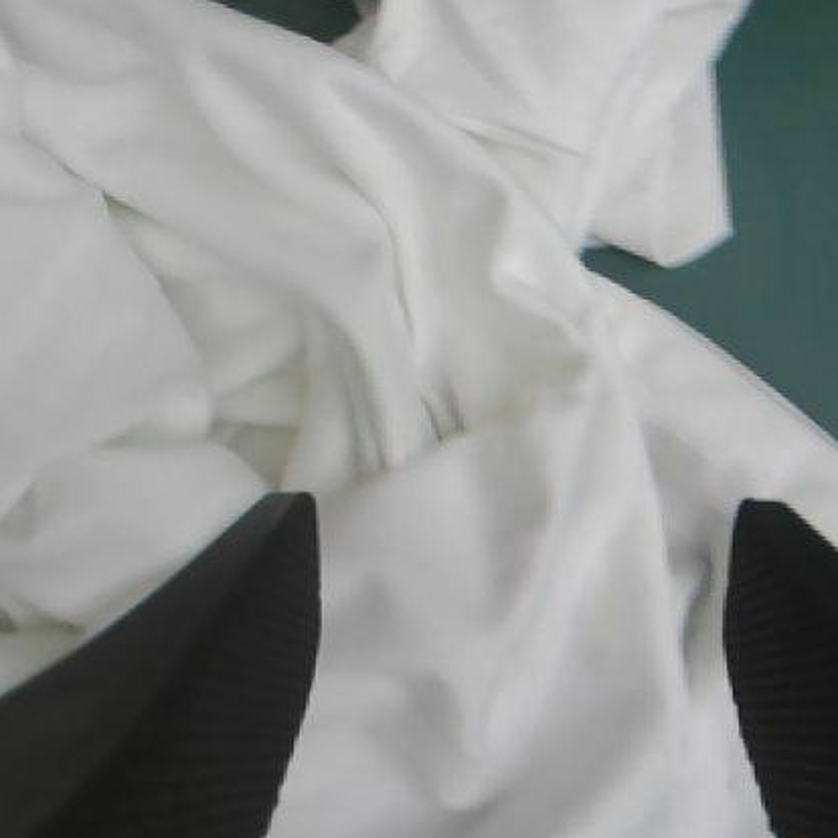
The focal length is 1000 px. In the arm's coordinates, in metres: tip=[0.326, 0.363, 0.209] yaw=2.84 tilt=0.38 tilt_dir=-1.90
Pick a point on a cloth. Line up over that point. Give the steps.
Cloth: at (201, 260)
Spot straight below the gripper: (509, 446)
Offset right in the image: about -0.075 m
Offset up in the image: about 0.044 m
Image right, in the arm's axes = (cos(yaw), sin(yaw)) = (cos(2.84), sin(2.84)) = (-0.955, 0.297)
Image up, in the arm's axes = (-sin(yaw), cos(yaw)) = (-0.297, -0.955)
Move = offset right * image right + offset up * image up = -0.075 * (-0.955, 0.297) + 0.044 * (-0.297, -0.955) = (0.059, -0.064) m
New position = tip + move = (0.326, 0.363) + (0.059, -0.064) = (0.385, 0.299) m
Distance to move = sqrt(0.059^2 + (-0.064)^2) = 0.087 m
Lined up to begin with (within 0.02 m)? 0.087 >= 0.02, so no
